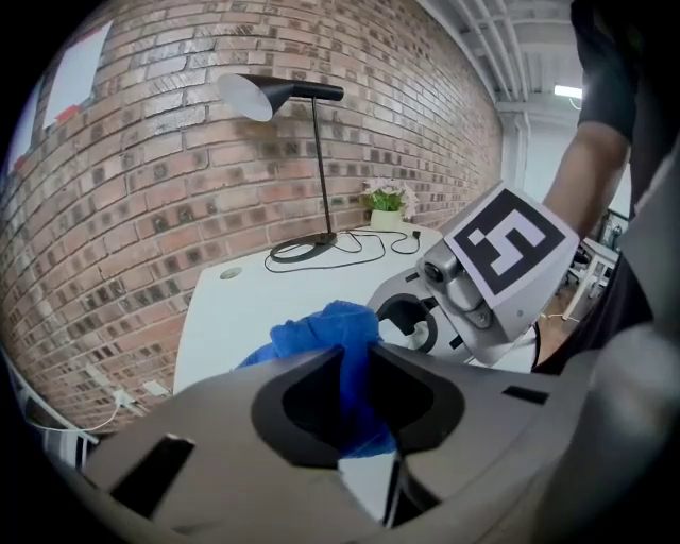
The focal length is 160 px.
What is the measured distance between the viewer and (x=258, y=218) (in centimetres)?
41.5

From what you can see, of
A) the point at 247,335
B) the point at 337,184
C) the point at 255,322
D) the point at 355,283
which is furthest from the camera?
the point at 337,184

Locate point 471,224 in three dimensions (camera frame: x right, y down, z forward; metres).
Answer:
(0.080, -0.028, 0.092)

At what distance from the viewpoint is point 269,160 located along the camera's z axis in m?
0.370

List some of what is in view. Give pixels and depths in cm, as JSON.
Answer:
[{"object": "crumpled bright-blue terry cloth", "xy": [319, 335], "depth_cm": 10.9}]

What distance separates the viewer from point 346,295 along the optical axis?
269 mm

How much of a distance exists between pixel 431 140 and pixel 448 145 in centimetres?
24.8

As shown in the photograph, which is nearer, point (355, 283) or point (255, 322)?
point (255, 322)

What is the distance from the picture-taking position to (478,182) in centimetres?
137.1

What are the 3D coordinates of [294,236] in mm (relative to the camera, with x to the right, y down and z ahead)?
(-190, -97, 504)

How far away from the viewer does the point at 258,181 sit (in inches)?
14.82

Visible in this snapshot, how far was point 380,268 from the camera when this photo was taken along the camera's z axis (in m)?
0.350

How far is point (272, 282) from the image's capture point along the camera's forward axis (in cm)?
30.7

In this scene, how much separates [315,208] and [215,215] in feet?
0.988

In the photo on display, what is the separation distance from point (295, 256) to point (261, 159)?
0.956ft

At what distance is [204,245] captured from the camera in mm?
346

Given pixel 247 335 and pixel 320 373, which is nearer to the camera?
pixel 320 373

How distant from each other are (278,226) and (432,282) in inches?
18.40
